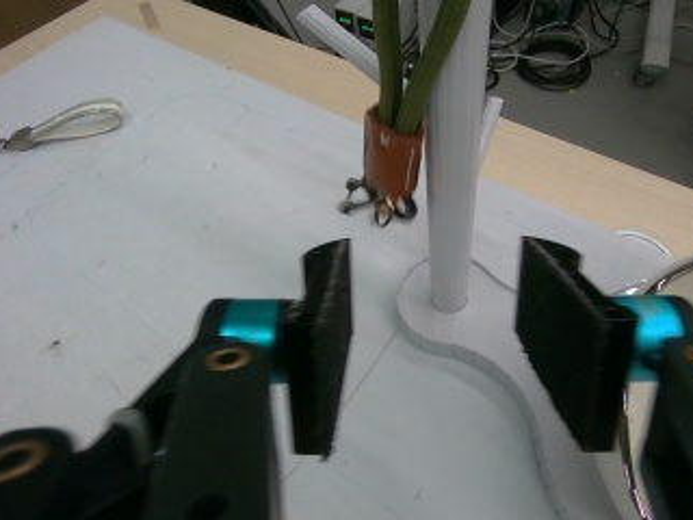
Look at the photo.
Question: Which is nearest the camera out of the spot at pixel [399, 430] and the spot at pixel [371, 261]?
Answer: spot at pixel [399, 430]

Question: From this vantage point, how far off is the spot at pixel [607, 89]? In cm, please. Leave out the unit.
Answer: 122.7

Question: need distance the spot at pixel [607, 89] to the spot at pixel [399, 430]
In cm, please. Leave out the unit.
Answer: 133.0

